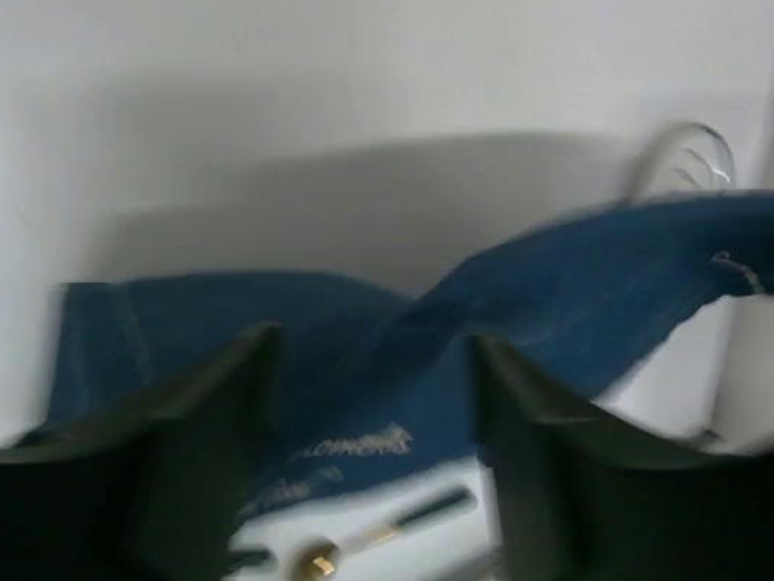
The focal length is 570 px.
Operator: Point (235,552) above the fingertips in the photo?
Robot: No.
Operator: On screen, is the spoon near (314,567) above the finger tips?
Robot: No.
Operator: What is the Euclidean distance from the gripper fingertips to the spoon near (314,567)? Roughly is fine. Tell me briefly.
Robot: The spoon near (314,567) sits 15 inches from the gripper's fingertips.
